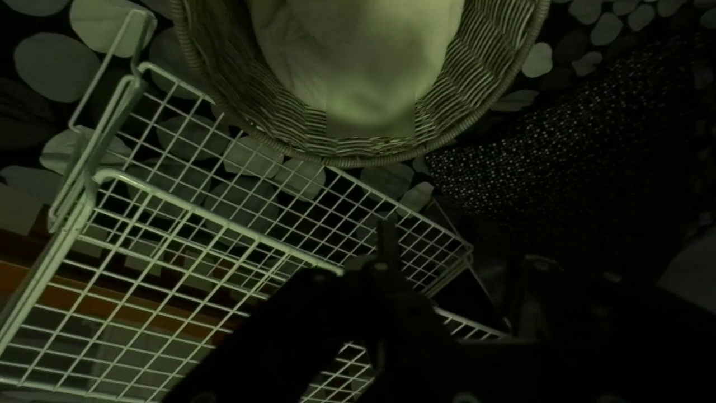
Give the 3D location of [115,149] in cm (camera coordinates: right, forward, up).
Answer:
(-36.8, 61.6, 8.1)

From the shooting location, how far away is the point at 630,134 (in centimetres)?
79.8

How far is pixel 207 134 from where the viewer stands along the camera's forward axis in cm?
62.9

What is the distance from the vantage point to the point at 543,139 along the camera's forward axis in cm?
75.7

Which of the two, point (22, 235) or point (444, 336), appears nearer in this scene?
point (444, 336)

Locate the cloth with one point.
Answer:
[358,50]

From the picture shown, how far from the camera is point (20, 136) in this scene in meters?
0.565

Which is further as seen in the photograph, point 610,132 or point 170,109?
point 610,132

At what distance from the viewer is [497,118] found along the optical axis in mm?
724

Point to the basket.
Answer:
(487, 78)

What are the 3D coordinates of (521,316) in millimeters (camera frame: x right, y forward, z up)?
(51, 131, -36)

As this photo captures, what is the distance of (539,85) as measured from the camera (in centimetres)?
69.4

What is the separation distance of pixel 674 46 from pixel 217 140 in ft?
2.510

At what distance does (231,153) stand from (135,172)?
15.3 centimetres

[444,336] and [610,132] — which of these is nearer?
[444,336]

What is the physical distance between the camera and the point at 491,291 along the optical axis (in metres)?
0.642

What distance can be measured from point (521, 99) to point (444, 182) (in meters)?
0.193

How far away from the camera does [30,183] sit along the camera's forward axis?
61.1 centimetres

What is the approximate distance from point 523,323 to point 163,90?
58.5cm
